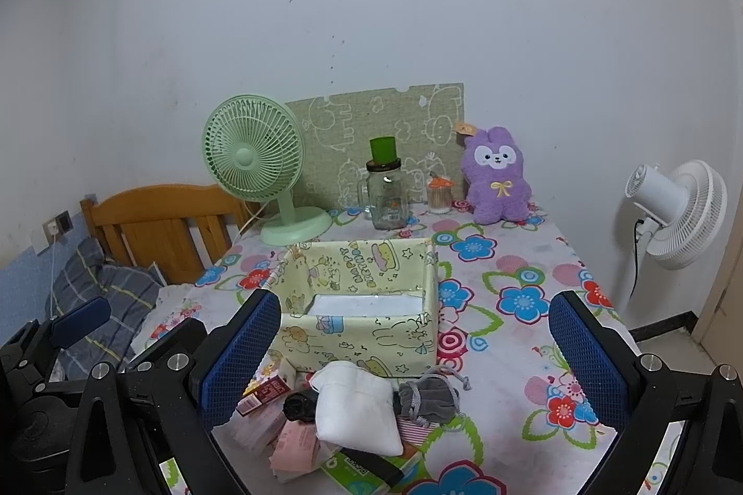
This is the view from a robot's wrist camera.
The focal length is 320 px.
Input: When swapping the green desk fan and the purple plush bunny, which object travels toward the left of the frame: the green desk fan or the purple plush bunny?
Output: The purple plush bunny.
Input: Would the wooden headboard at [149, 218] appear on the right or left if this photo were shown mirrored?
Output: Right.
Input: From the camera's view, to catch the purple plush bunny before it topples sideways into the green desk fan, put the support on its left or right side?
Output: Left.
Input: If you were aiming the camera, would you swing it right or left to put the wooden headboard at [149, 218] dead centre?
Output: Left.
